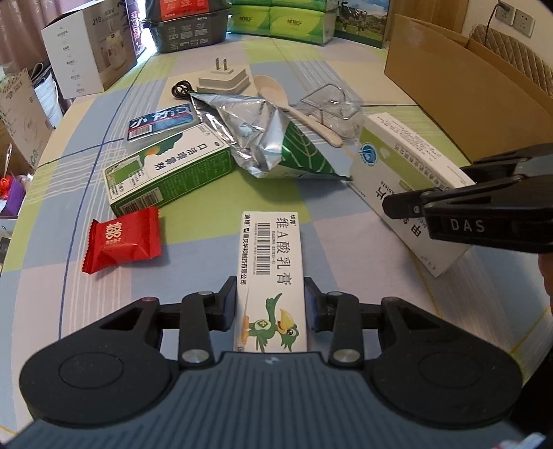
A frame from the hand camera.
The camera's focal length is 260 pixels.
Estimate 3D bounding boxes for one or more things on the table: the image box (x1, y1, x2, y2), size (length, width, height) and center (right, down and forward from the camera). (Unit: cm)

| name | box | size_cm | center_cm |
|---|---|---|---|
| red candy packet | [82, 207, 161, 274] | [7.1, 4.2, 2.4] | [-12.1, 1.6, 17.6] |

